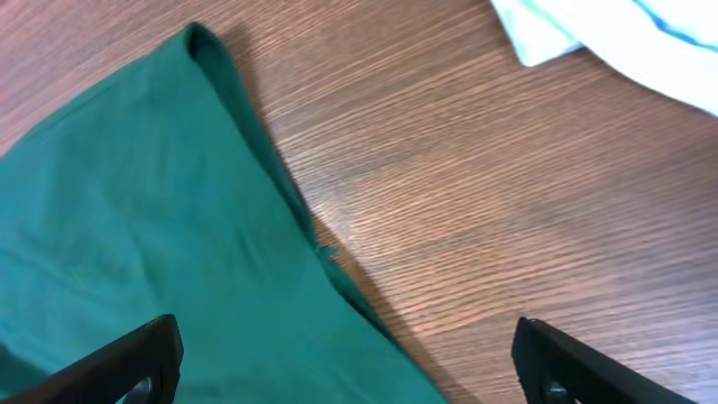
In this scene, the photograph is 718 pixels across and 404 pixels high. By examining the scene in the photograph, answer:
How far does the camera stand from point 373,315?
22.3 centimetres

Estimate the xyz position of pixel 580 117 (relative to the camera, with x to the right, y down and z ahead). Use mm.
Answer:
(117, -44, 188)

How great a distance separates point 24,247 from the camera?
0.32 metres

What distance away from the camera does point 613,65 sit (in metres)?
0.17

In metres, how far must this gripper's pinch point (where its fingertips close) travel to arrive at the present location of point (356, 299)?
0.13

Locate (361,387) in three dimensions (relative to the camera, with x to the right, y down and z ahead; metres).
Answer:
(0.004, 0.114, 0.221)

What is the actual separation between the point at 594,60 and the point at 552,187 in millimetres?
69

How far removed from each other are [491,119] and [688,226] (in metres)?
0.11

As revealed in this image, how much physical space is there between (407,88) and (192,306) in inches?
8.36

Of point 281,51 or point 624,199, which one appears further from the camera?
point 281,51

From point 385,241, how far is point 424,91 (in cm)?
9.2

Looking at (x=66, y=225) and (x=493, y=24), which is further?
(x=66, y=225)

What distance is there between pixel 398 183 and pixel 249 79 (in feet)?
0.42

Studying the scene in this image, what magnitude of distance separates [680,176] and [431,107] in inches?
4.99

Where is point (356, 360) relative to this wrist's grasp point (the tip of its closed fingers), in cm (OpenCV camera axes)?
(0.1, 6.2, 12.6)

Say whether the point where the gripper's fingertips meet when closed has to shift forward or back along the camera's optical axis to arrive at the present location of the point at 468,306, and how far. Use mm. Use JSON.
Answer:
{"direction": "forward", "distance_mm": 111}

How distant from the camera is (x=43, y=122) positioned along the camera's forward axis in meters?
0.31

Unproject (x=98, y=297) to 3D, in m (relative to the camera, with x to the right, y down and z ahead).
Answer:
(-0.208, 0.078, 0.291)

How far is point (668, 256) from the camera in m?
0.18

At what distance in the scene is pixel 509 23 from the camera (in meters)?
0.19

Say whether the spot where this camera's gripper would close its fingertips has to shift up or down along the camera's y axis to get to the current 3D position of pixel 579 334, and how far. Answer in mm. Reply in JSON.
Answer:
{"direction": "down", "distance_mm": 35}

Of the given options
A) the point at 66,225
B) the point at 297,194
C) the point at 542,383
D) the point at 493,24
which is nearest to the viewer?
the point at 542,383

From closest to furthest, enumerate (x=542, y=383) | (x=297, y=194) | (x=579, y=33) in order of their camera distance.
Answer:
(x=542, y=383) → (x=579, y=33) → (x=297, y=194)

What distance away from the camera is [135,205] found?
28.1cm

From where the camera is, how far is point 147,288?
10.86 inches

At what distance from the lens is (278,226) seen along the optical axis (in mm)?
241

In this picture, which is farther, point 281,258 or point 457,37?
point 281,258
